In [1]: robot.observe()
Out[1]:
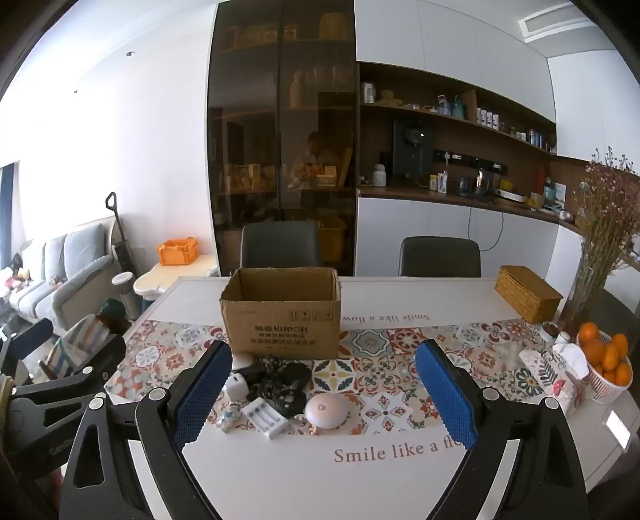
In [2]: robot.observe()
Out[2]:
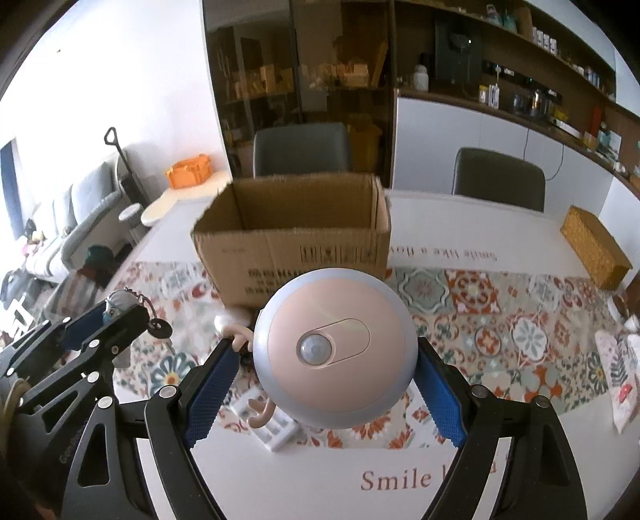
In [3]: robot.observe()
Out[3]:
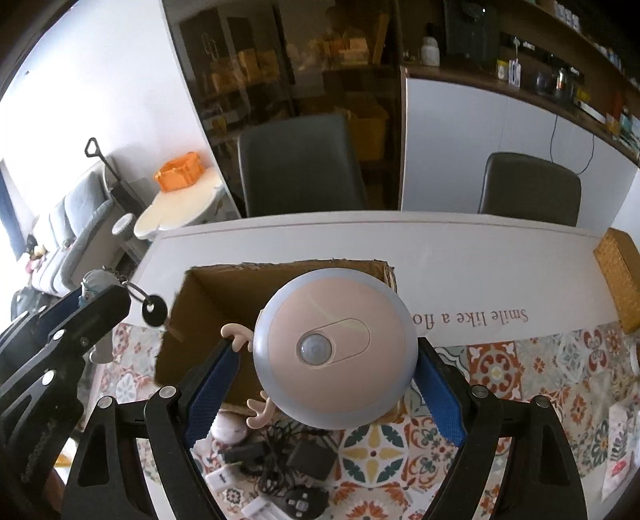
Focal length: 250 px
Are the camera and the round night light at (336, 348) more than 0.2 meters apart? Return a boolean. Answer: False
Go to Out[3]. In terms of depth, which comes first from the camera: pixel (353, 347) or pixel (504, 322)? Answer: Pixel (353, 347).
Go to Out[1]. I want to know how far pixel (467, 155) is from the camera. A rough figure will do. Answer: 1.40 meters.
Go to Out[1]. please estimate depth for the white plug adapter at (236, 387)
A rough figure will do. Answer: 0.39 meters.
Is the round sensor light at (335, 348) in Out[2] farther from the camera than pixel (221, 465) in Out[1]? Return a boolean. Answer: False
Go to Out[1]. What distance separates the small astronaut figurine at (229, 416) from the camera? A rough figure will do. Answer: 0.35 meters.
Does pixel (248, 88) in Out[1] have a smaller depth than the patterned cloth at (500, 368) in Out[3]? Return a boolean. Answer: False
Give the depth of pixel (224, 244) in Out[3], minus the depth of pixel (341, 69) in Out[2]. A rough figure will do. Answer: -0.35 meters.
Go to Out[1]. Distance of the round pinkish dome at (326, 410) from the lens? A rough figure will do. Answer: 0.36 meters.
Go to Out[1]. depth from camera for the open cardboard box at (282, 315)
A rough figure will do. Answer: 0.45 meters.
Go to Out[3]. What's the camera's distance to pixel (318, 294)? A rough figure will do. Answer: 0.10 meters.
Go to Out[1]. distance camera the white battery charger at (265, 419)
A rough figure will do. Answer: 0.36 meters.
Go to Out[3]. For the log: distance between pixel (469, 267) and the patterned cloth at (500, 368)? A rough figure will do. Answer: 0.19 meters.
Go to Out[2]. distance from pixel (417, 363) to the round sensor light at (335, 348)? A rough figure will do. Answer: 0.04 meters.
